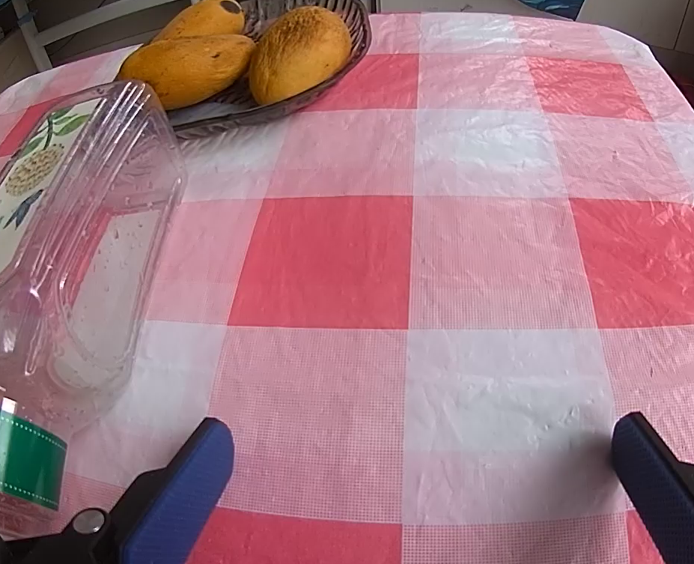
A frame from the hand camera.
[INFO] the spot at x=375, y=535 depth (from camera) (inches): 3.8
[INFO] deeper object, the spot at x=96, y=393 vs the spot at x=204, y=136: spot at x=204, y=136
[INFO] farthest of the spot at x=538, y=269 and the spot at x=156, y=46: spot at x=156, y=46
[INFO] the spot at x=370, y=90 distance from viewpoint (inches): 8.0
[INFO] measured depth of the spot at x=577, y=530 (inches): 3.5
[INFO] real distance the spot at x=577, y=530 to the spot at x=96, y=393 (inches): 5.3
